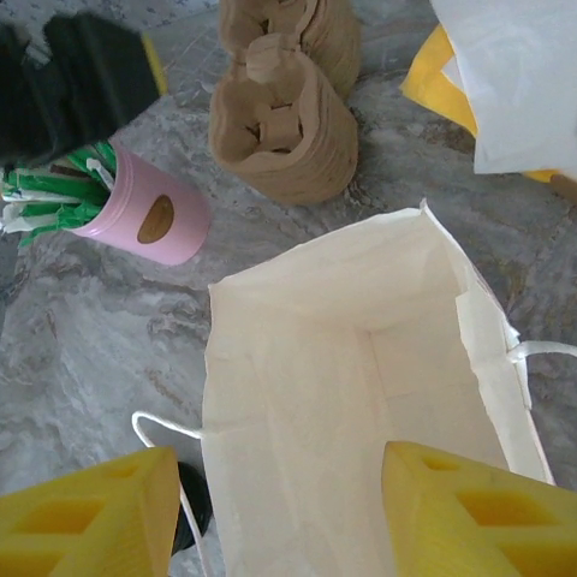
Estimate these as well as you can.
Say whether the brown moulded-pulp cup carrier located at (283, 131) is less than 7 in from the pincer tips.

no

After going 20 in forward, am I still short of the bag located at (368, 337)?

no

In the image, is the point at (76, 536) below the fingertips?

yes

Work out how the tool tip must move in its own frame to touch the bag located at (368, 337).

right: 3.6 in / down: 6.5 in / forward: 12.8 in

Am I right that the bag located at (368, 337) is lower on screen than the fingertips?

no

